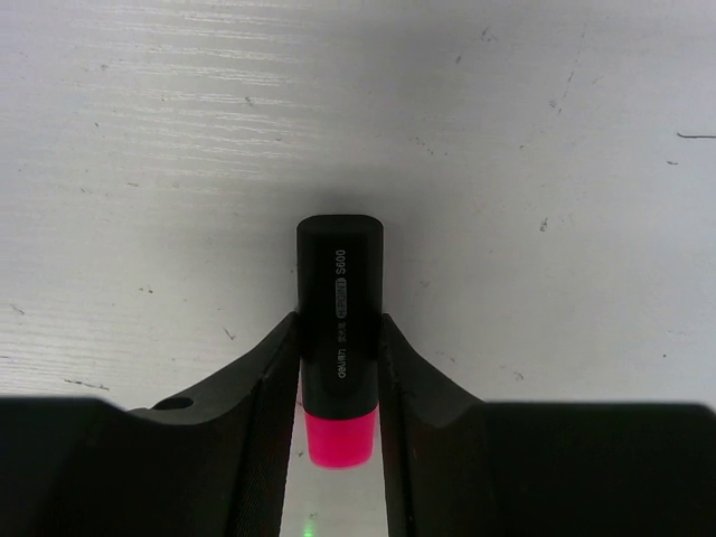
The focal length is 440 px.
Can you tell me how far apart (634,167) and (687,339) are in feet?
0.258

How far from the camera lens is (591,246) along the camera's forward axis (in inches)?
5.24

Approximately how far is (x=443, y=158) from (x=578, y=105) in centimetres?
3.5

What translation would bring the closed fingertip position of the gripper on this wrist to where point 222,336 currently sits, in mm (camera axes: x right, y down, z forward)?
(-41, 5, 4)

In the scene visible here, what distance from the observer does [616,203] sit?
125 mm

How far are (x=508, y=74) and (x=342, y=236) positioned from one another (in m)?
0.057

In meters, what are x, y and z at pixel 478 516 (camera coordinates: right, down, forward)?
(0.010, 0.019, 0.035)

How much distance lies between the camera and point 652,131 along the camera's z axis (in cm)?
11.3

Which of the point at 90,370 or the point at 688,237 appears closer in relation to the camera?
the point at 688,237

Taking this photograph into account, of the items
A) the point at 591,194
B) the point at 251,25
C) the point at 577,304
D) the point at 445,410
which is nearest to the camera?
the point at 445,410

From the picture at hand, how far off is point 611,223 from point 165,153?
0.418 ft

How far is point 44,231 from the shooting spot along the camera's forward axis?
12.8 centimetres

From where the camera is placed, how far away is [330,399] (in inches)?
5.52

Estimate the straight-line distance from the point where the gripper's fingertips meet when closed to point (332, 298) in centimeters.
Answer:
2.5

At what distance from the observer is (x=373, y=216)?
0.414ft

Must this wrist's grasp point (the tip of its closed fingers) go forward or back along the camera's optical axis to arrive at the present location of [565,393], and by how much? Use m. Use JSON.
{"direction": "forward", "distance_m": 0.024}

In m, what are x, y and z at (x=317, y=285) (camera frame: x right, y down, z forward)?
(-0.012, 0.003, 0.126)

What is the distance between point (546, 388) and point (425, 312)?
6.5cm

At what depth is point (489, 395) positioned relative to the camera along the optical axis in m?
0.174

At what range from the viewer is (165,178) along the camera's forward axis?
11.9cm

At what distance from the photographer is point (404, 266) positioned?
0.137 m

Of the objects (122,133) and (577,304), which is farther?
(577,304)

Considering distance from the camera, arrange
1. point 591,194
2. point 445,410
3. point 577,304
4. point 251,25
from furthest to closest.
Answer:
point 577,304
point 591,194
point 251,25
point 445,410

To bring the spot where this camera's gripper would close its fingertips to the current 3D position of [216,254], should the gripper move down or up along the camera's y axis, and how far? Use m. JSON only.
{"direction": "up", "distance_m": 0.023}

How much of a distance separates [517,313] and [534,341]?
0.053 ft

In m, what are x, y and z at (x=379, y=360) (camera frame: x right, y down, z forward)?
(0.005, 0.022, 0.112)
